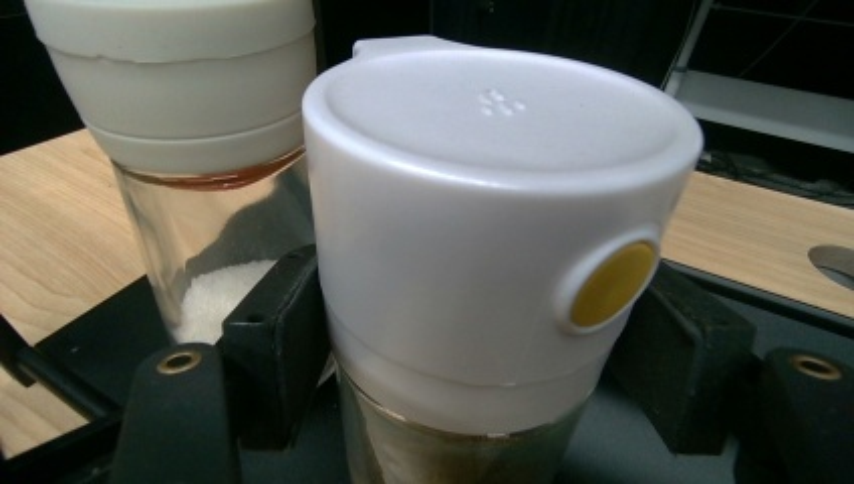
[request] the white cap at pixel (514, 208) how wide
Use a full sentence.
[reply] The estimated width of the white cap at pixel (514, 208) is 1.6 inches.
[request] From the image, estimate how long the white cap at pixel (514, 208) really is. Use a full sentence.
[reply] Judging from the image, the white cap at pixel (514, 208) is about 2.3 inches long.
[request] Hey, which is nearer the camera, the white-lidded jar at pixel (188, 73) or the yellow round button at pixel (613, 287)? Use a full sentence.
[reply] Measured from the camera, the closer of the white-lidded jar at pixel (188, 73) and the yellow round button at pixel (613, 287) is the yellow round button.
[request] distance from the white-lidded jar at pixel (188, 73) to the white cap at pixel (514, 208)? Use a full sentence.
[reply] The vector from the white-lidded jar at pixel (188, 73) to the white cap at pixel (514, 208) has a length of 3.1 inches.
